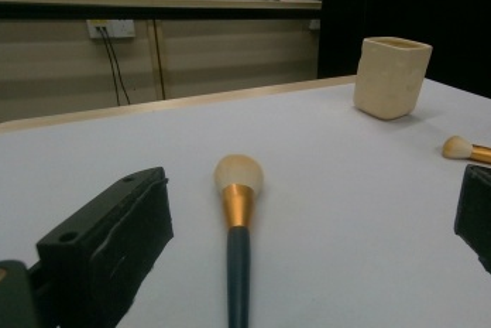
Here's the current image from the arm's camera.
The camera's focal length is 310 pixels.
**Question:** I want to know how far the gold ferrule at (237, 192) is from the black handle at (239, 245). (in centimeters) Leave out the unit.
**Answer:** 5.2

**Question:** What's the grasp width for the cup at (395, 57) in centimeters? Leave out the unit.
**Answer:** 9.6

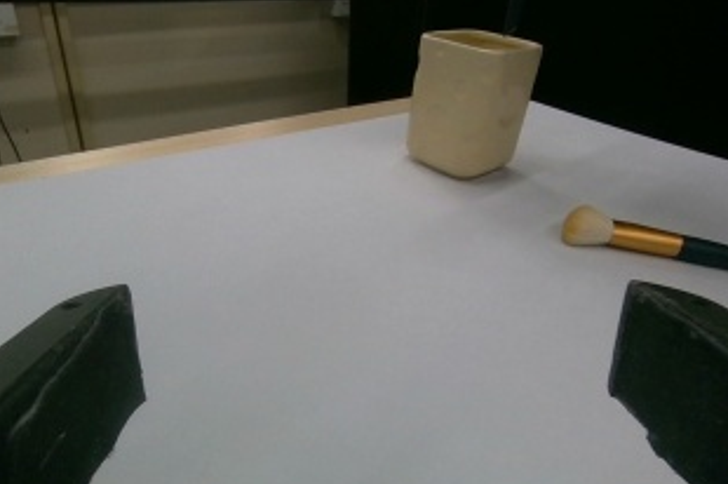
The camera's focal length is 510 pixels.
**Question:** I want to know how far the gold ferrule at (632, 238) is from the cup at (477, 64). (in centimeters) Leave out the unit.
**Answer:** 17.2

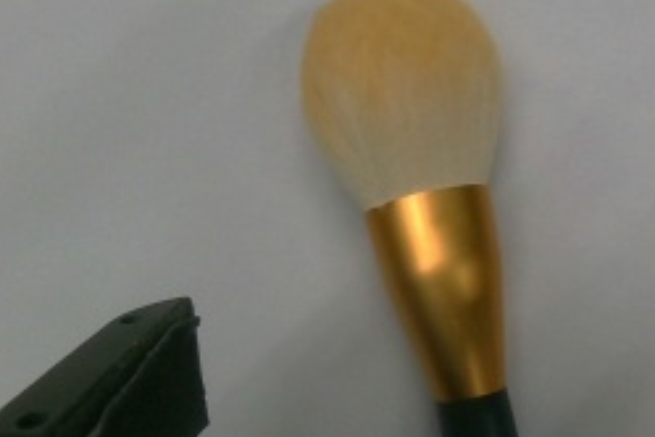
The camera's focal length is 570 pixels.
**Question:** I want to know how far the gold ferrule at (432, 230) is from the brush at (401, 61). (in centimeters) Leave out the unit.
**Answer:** 3.5

